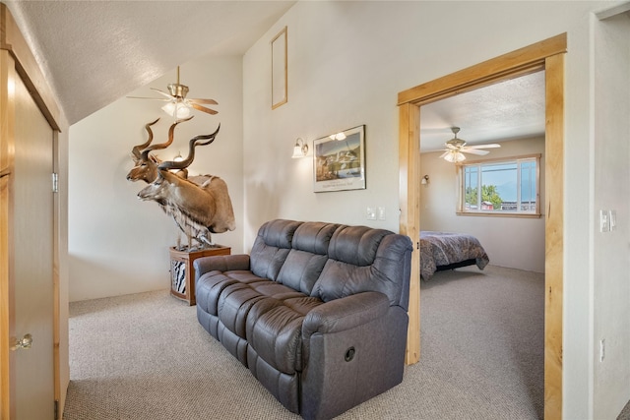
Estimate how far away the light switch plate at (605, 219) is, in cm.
175.2
